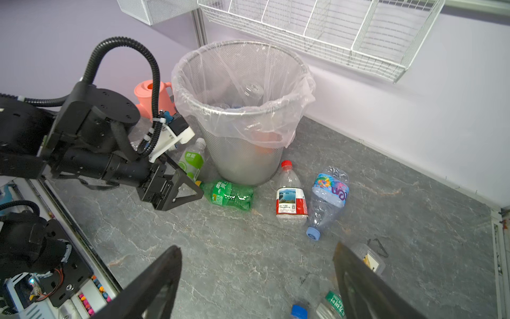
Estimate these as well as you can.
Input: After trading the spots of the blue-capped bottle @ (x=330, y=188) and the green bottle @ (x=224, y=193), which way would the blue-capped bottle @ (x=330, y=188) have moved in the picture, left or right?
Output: left
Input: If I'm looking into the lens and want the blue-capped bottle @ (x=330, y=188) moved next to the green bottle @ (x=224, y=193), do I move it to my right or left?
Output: right
